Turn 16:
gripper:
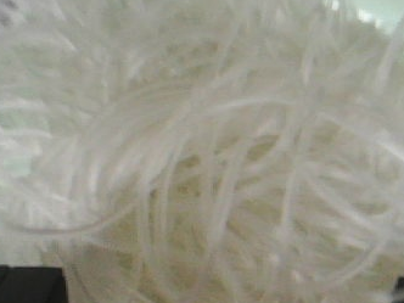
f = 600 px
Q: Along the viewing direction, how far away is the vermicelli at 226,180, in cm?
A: Around 12.4 cm.
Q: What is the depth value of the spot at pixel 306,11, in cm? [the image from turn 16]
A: Around 16.2 cm.
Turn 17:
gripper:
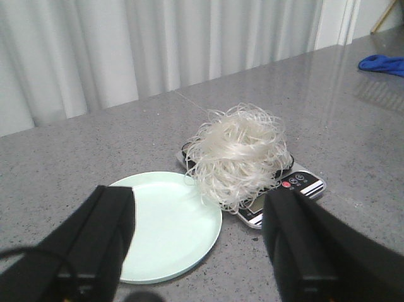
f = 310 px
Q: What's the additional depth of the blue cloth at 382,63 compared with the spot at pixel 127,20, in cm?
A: Around 21.0 cm.
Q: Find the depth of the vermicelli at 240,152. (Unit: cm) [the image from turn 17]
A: Around 40.1 cm.
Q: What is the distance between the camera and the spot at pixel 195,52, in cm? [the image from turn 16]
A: Around 15.1 cm.
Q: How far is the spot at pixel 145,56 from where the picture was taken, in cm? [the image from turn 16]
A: Around 15.4 cm.
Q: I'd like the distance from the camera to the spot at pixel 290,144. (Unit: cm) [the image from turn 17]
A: Around 57.4 cm.
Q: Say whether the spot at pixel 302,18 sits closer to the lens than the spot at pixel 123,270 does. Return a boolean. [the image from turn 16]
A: False
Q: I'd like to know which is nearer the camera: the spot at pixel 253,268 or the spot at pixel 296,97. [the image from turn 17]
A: The spot at pixel 253,268.
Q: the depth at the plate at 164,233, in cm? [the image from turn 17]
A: Around 39.4 cm.
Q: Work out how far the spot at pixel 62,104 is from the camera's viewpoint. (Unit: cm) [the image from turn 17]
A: Around 67.3 cm.
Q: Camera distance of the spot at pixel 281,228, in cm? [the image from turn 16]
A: Around 11.8 cm.
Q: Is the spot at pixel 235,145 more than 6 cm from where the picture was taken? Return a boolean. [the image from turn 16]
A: True
